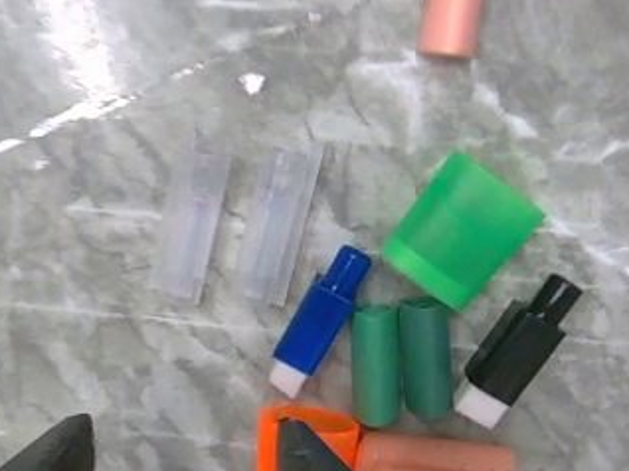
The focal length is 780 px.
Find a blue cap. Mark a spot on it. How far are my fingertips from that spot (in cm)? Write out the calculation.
Where the fingertips would meet: pixel (180, 437), depth ≈ 14.9 cm
Blue cap: pixel (327, 305), depth ≈ 19.7 cm
Forward = object depth - fingertip depth = 19.7 - 14.9 = 4.8 cm
Right of the fingertips ≈ 3.5 cm
Down from the fingertips ≈ -2.7 cm
Distance = √(forward² + right² + down²) = √(4.8² + 3.5² + (-2.7)²) = 6.5 cm
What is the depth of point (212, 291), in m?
0.212
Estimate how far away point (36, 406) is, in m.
0.233
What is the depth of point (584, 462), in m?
0.207
